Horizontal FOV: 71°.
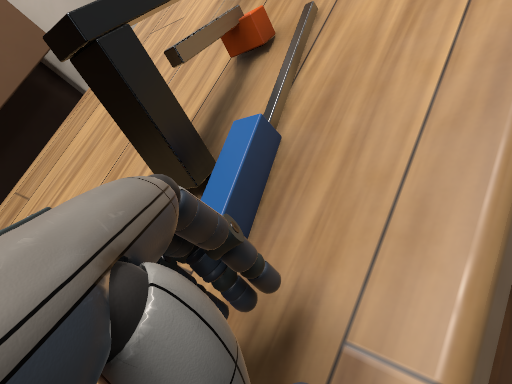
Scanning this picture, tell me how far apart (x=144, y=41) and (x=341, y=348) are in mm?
819

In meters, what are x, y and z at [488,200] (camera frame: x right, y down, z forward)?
(0.115, 0.004, 0.178)

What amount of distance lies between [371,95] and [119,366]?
250 mm

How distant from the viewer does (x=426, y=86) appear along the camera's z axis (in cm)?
24.1

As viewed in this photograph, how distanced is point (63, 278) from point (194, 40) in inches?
13.02

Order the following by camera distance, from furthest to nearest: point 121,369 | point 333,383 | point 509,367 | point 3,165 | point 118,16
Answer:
point 3,165
point 118,16
point 509,367
point 333,383
point 121,369

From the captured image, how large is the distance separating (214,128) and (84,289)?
335 mm

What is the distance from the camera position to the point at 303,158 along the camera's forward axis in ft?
0.908

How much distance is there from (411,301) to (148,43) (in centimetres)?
78.2

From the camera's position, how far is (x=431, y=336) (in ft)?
0.528

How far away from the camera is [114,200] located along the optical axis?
9.6 cm

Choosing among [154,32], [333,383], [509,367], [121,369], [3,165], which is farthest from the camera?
[3,165]

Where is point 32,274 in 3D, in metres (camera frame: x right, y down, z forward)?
(-0.039, 0.014, 0.063)

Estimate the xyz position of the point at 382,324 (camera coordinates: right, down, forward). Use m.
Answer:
(0.062, 0.065, 0.176)

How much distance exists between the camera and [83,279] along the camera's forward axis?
0.069 meters

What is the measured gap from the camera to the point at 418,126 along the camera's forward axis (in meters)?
0.227

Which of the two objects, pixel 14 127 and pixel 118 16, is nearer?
pixel 118 16

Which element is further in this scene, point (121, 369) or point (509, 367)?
point (509, 367)

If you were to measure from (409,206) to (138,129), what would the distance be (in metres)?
0.225

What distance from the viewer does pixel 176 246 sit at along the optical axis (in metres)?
0.162

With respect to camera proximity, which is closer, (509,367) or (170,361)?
(170,361)

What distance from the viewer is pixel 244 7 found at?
53.9 centimetres

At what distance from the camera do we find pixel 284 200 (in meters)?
0.265
